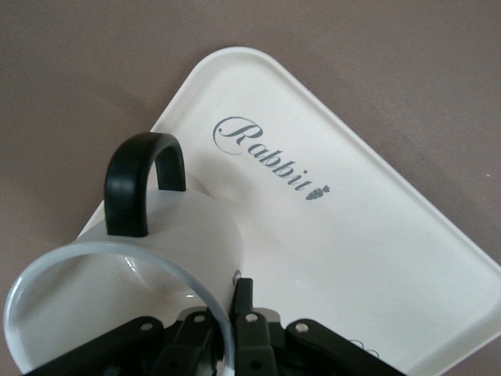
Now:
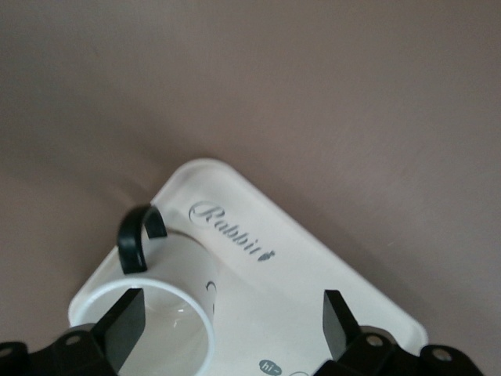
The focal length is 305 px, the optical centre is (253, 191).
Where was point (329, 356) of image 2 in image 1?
[392, 322]
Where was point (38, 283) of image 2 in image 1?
[23, 235]
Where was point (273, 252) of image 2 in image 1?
[327, 187]
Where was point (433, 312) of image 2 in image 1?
out of view
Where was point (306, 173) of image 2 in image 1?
[379, 70]
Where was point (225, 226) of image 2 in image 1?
[262, 152]
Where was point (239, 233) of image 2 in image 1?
[281, 162]
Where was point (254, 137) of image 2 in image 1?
[305, 14]
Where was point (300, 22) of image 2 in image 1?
out of view
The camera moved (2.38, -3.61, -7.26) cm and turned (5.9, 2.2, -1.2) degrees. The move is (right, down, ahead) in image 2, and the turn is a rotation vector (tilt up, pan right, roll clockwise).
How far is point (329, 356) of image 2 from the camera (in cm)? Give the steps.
In image 1: (392, 322)
Lens distortion: small
Corrected for the turn = (392, 322) rotated by (-5.9, -2.2, 1.2) degrees = (382, 361)
Parallax in x = 382 - 329 = 53 px
Pixels from centre = 382 - 253 = 129 px
Depth = (focal length · move right - pixels from centre · move ahead) / parallax = (305 · 2.38 - 129 · (-7.26)) / 53 = (725.9 - (-936.54)) / 53 = 1662.44 / 53 = 31.4 cm
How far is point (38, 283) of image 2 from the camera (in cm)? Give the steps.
In image 1: (23, 235)
Lens distortion: small
Corrected for the turn = (23, 235) rotated by (-5.9, -2.2, 1.2) degrees = (-2, 264)
Parallax in x = -2 - 38 = -40 px
Pixels from centre = -2 - 253 = -255 px
Depth = (focal length · move right - pixels from centre · move ahead) / parallax = (305 · 2.38 - (-255) · (-7.26)) / (-40) = (725.9 - 1851.3) / (-40) = -1125.4 / (-40) = 28.1 cm
